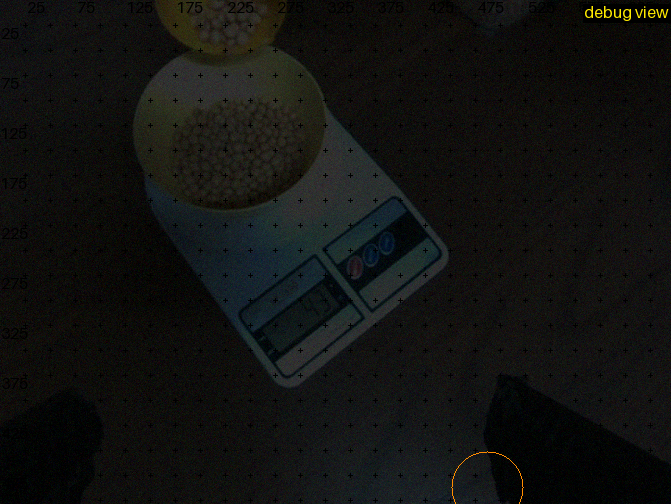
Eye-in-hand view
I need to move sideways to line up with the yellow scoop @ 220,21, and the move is 38mm left.
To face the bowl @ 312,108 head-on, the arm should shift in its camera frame up.
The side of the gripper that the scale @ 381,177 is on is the right.
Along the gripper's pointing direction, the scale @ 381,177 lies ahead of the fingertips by 253mm.
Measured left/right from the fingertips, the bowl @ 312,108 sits 13mm right.
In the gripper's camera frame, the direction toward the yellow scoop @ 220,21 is up.
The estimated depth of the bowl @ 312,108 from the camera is 292mm.
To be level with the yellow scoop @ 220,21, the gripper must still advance 198mm.
